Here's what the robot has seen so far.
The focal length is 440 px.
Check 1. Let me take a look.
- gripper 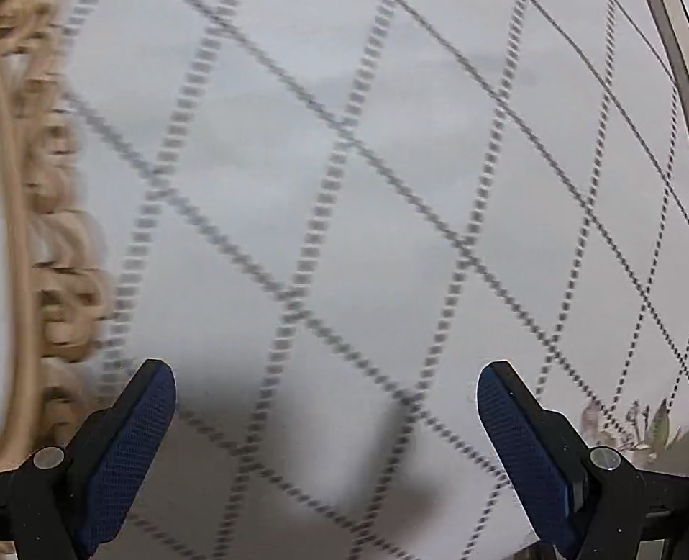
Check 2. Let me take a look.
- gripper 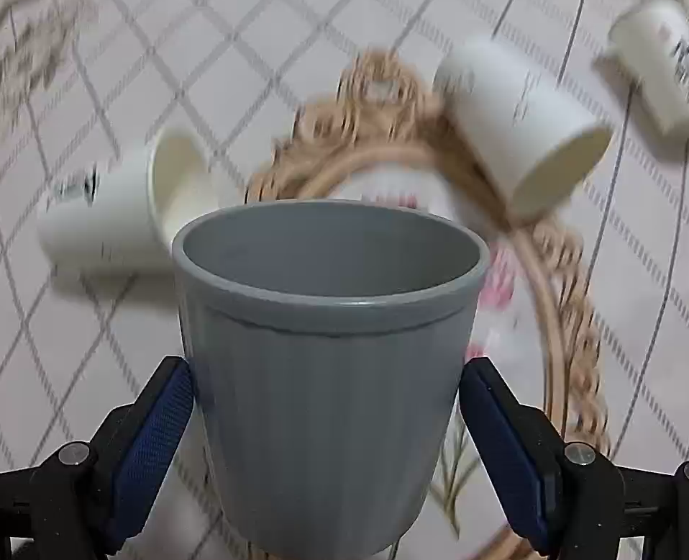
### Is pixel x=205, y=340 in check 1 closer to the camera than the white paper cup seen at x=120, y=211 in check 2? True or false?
true

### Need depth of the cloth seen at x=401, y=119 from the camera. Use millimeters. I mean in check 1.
152 mm

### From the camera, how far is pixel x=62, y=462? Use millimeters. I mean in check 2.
67 mm

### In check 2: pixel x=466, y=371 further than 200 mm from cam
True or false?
false

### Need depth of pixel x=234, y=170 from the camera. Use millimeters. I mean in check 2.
252 mm

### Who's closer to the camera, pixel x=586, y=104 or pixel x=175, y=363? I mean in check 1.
pixel x=175, y=363

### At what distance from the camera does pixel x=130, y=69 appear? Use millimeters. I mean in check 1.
131 mm

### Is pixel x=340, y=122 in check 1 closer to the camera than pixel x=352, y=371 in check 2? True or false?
false

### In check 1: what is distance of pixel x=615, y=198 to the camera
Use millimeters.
176 mm

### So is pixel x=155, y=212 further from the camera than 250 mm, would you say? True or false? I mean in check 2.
false

